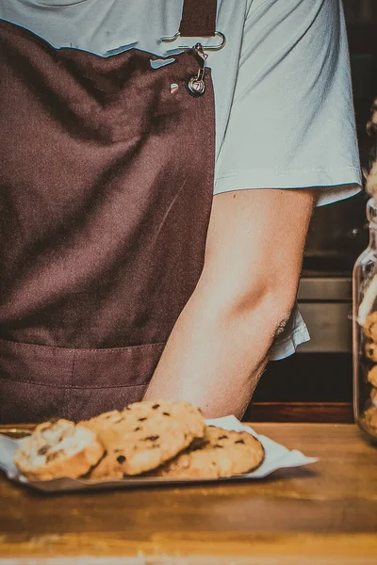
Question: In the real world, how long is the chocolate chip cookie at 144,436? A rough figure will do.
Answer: 8 cm.

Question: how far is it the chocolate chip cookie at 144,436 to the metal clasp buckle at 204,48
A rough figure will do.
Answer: 43 cm.

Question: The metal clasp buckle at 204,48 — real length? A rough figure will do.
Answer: 6 cm.

